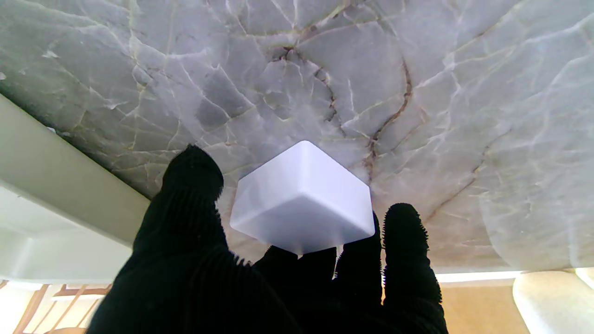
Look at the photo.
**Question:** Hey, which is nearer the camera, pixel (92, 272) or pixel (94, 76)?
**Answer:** Pixel (94, 76)

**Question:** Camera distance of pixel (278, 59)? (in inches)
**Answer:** Around 3.6 inches

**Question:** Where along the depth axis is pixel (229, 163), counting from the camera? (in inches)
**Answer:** Around 5.6 inches

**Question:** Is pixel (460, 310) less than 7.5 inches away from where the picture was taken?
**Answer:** No

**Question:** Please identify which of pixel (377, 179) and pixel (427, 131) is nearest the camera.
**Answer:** Pixel (427, 131)

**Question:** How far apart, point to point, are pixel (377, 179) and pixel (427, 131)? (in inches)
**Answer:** Around 1.6 inches

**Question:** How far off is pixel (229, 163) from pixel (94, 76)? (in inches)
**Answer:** Around 2.8 inches

